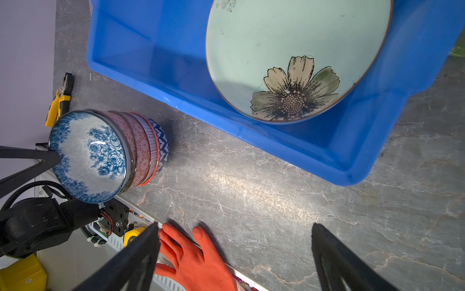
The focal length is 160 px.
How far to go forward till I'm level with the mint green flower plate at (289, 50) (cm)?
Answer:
Around 15.9 cm to go.
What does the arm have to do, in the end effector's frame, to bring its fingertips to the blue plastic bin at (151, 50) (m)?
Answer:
The hand-frame displacement from the fingertips to the blue plastic bin at (151, 50) is 0.153 m to the left, 0.091 m up and 0.280 m forward.
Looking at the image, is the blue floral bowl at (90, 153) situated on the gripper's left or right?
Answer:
The blue floral bowl at (90, 153)? left.
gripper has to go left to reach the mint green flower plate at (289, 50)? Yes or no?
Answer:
no
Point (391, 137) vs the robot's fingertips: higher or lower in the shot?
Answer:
Point (391, 137) is higher in the shot.
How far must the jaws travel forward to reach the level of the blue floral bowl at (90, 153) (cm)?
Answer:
Around 15.5 cm forward.
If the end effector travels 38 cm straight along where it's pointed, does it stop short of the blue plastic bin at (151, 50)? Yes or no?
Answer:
no
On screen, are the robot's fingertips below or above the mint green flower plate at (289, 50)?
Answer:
The robot's fingertips appear below the mint green flower plate at (289, 50) in the picture.
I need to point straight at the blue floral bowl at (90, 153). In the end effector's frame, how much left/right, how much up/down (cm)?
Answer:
The alignment correction needed for the blue floral bowl at (90, 153) in the end effector's frame is 21.9 cm to the left and 4.2 cm down.
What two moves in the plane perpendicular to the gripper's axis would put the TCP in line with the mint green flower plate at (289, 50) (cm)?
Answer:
You'd move 6.8 cm to the right and 8.9 cm up.
